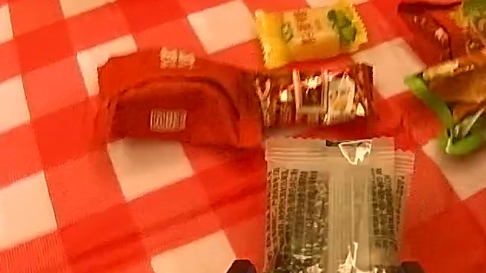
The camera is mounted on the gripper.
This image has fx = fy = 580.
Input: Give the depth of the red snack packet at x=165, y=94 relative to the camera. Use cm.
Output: 19.9 cm
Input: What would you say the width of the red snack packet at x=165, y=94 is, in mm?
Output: 34 mm
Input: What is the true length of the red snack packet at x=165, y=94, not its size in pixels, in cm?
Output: 5.8 cm
